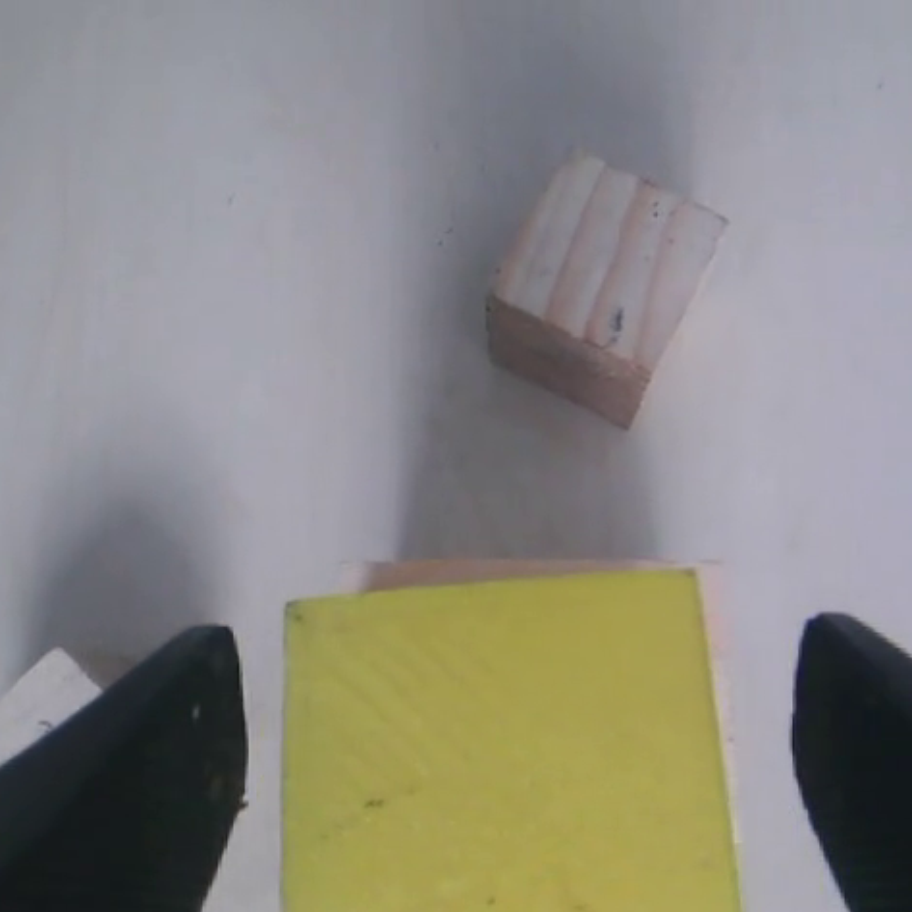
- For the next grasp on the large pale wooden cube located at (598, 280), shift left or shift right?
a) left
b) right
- b
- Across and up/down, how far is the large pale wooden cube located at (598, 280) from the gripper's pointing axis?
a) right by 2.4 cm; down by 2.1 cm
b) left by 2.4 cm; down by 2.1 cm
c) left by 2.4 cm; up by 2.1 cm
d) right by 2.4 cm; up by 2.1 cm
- d
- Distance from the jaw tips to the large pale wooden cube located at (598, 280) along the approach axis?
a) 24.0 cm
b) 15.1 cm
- b
